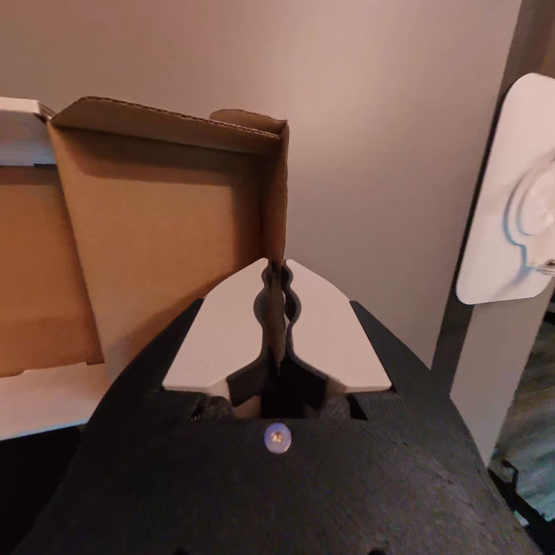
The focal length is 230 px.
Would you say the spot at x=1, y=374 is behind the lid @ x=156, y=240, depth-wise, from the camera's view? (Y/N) Y.
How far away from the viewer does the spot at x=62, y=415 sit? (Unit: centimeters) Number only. 13.1
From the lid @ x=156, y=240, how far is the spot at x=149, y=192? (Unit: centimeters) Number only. 2.4
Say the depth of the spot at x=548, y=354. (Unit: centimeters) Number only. 179.6
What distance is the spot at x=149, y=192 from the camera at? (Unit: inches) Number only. 4.6
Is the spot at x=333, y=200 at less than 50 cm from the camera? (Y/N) Y.
